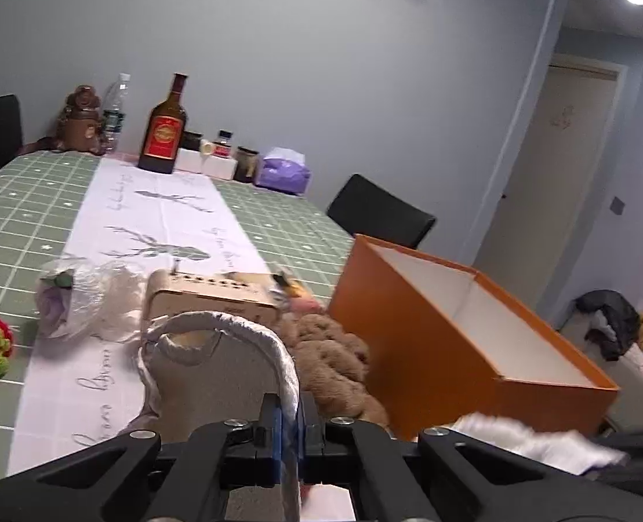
From where this photo was taken, how far away is pixel (x=323, y=84)? Give it in centimeters. -> 124
Does pixel (x=395, y=173) appear closer to the camera than pixel (x=104, y=432) in this picture? (yes/no) -> no
Which is at a greater distance from the camera, pixel (x=282, y=143) or pixel (x=592, y=115)? -> pixel (x=592, y=115)
How far are pixel (x=455, y=209) and pixel (x=61, y=268) from each other? Give it in centimeters. -> 155
Determine whether pixel (x=455, y=209) is positioned at a distance of less than 70 centimetres from the camera. (yes/no) -> no
49 centimetres — is pixel (x=61, y=268) closer than that to the camera? (yes/no) -> yes
